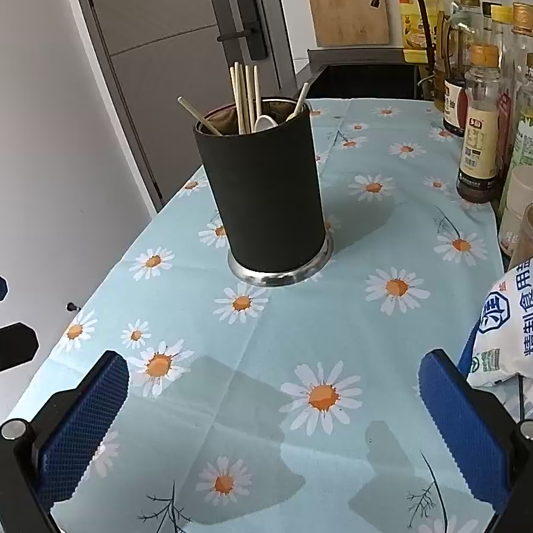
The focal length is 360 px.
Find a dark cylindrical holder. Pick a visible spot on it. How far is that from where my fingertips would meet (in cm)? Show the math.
Where the fingertips would meet: pixel (273, 355), depth ~ 12.9 cm
Dark cylindrical holder: pixel (263, 176), depth ~ 30.0 cm
Forward = object depth - fingertip depth = 30.0 - 12.9 = 17.1 cm
Right of the fingertips ~ -0.7 cm
Down from the fingertips ~ -10.3 cm
Total distance = sqrt(forward**2 + right**2 + down**2) = sqrt(17.1**2 + (-0.7)**2 + (-10.3)**2) = 20.0 cm
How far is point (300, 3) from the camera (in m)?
1.03
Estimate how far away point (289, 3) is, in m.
1.04
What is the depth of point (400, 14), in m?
0.93
